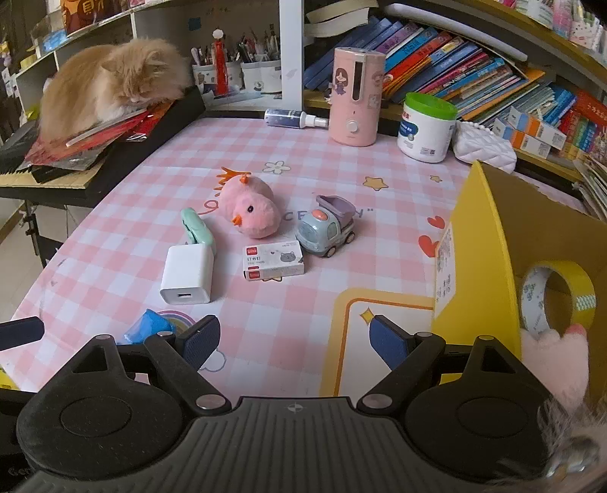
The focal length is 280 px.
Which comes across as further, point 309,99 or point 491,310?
point 309,99

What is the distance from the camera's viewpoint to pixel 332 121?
457 millimetres

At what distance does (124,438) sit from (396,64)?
0.653m

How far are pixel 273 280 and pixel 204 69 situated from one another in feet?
2.236

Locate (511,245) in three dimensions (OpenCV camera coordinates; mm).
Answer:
(237, -7, 241)

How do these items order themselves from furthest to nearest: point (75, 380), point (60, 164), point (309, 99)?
1. point (309, 99)
2. point (60, 164)
3. point (75, 380)

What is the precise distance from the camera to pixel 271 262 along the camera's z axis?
0.267m

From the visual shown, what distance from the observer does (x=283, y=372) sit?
0.211 m

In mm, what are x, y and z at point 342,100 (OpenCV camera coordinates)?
(81, -248, 411)

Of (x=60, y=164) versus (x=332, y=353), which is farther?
(x=60, y=164)

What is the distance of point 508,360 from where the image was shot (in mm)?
66

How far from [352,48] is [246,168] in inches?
10.77

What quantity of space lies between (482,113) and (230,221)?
1.938ft

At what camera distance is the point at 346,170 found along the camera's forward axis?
407mm

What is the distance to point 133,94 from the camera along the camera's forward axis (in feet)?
1.328

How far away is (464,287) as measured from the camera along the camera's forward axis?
18.1cm

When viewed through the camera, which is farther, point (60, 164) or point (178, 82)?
point (178, 82)

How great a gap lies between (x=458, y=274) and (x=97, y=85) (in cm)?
66.6

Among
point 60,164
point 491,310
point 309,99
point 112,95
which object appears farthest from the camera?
point 309,99

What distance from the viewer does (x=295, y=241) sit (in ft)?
0.933

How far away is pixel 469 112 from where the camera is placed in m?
0.482

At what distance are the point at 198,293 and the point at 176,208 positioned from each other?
0.159 metres

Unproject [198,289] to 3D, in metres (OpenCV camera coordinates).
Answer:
(-0.082, 0.032, 0.237)
